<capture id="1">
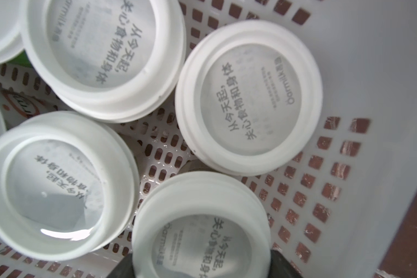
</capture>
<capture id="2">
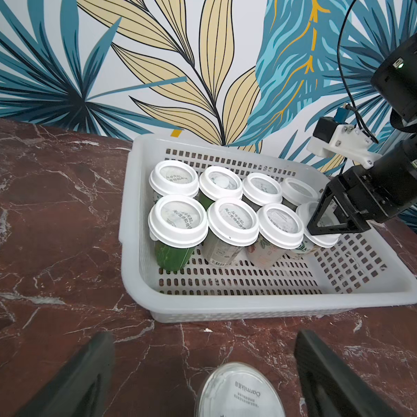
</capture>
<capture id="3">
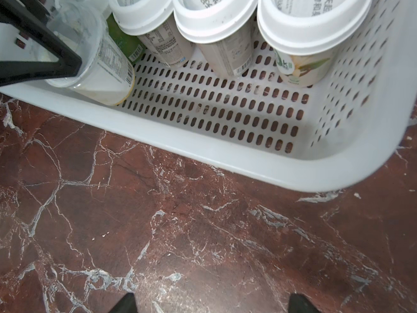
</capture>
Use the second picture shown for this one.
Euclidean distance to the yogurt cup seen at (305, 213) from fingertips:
309 mm.
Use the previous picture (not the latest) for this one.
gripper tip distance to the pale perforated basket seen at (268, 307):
122 mm.
